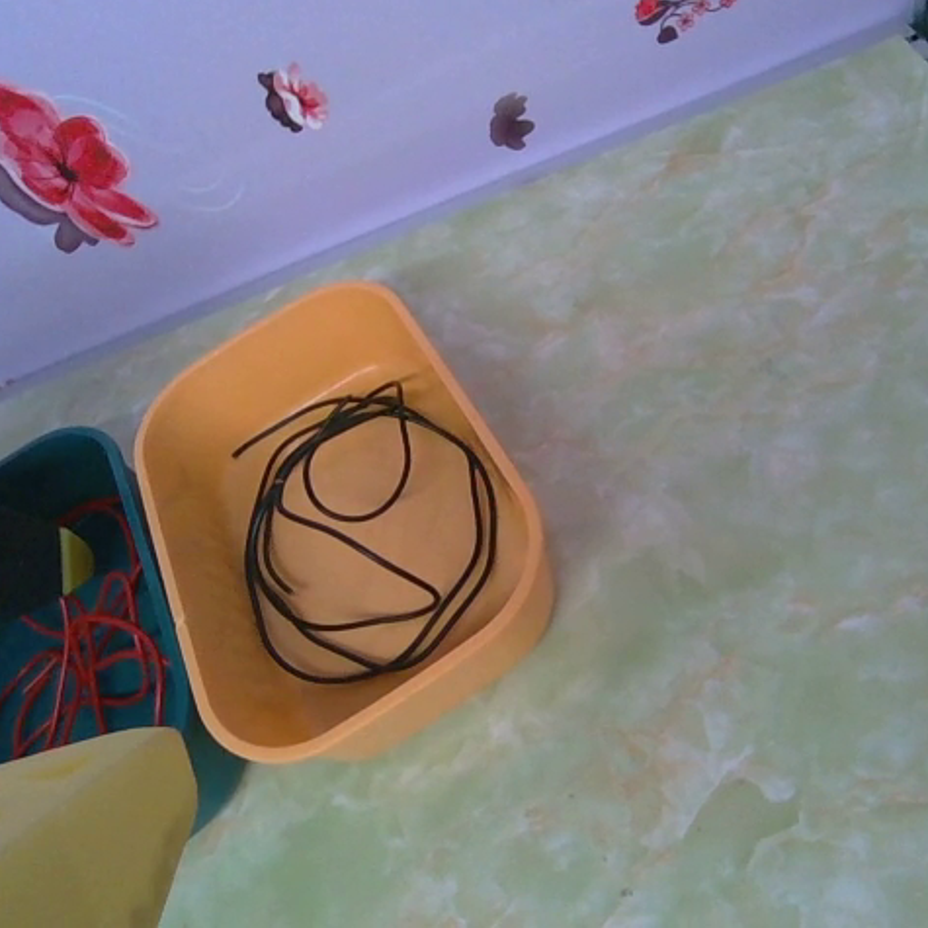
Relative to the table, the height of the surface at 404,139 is 0.040 metres.
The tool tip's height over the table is 0.240 metres.
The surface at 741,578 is 0.000 metres above the table.
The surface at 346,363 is 0.018 metres above the table.
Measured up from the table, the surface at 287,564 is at 0.000 metres.
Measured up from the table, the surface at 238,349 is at 0.060 metres.
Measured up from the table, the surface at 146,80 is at 0.138 metres.
